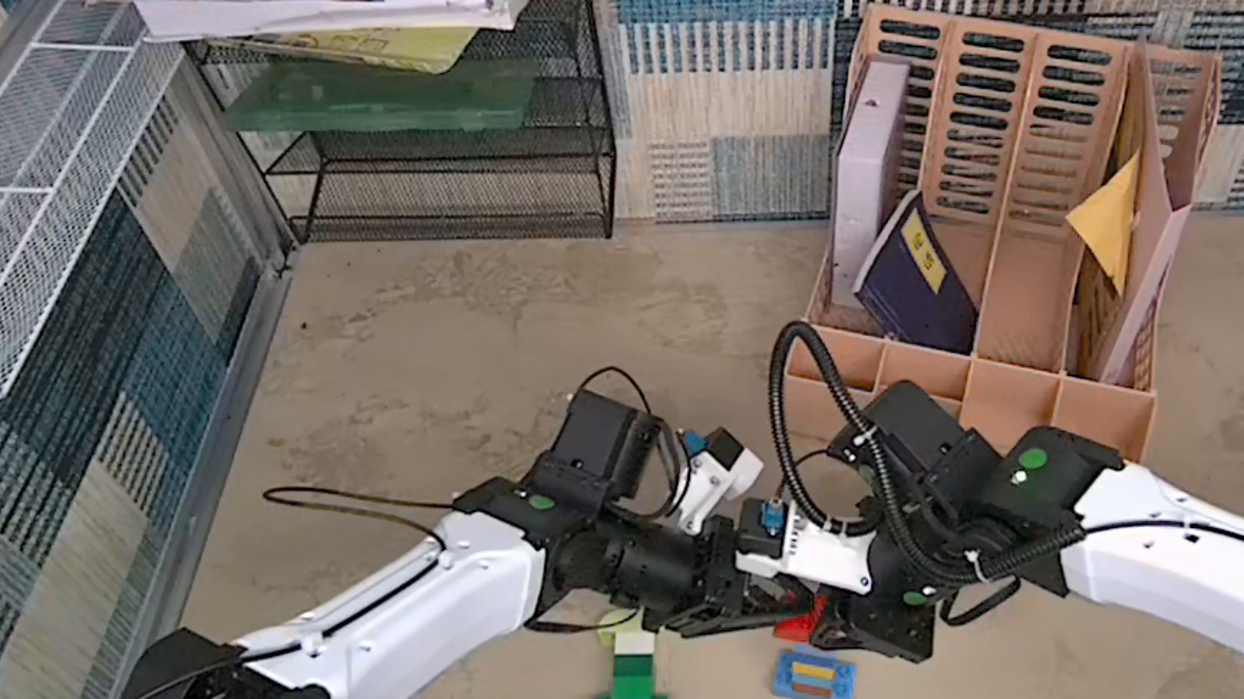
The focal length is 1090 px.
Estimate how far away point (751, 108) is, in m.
1.151
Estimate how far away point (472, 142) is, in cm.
117.7
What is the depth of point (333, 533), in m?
0.592
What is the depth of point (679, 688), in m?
0.905
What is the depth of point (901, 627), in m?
0.714
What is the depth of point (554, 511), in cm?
65.7
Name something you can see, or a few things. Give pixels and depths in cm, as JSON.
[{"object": "dark purple book", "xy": [911, 284], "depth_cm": 104.3}, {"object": "black wire shelf rack", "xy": [360, 145], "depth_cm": 116.9}, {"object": "yellow envelope", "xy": [1105, 221], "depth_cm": 87.9}, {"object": "white book in organizer", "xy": [873, 149], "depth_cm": 99.7}]
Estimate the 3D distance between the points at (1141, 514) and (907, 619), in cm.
21.6
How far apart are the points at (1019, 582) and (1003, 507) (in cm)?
5.2
